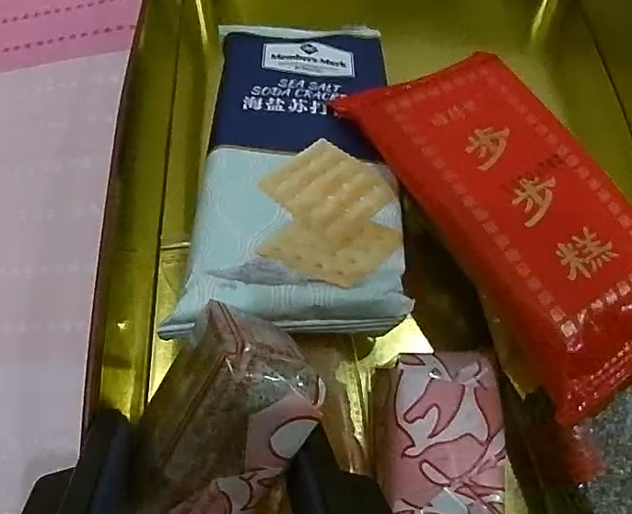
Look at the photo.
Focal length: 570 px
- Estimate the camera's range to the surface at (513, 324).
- Roughly 128 mm.
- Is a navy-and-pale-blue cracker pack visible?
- yes
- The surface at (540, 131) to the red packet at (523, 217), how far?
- My estimate is 31 mm.
